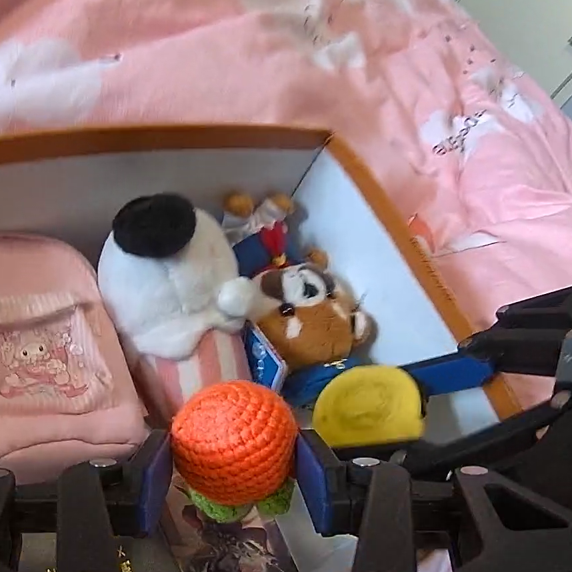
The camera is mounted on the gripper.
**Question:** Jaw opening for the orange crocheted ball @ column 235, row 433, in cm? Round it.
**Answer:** around 4 cm

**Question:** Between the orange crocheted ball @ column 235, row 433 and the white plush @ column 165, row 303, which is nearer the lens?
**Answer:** the orange crocheted ball

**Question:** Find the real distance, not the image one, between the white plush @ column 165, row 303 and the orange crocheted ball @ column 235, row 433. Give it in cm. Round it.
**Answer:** around 10 cm

